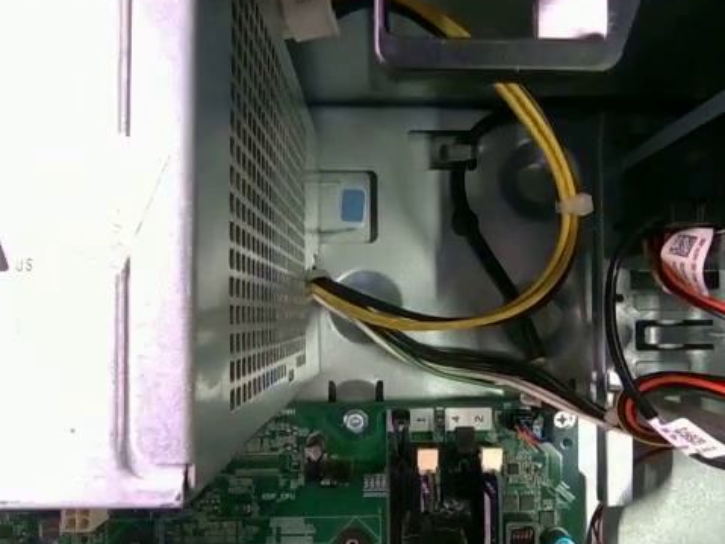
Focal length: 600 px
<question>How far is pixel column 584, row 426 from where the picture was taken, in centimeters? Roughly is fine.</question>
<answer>21cm.</answer>
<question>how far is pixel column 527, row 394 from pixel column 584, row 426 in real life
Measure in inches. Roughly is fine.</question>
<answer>1in.</answer>
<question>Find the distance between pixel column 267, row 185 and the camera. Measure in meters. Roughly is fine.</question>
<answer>0.12m.</answer>
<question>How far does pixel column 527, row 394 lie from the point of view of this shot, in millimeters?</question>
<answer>205mm.</answer>
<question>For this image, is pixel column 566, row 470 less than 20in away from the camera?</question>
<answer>Yes.</answer>
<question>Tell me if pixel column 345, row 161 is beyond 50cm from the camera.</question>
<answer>No.</answer>
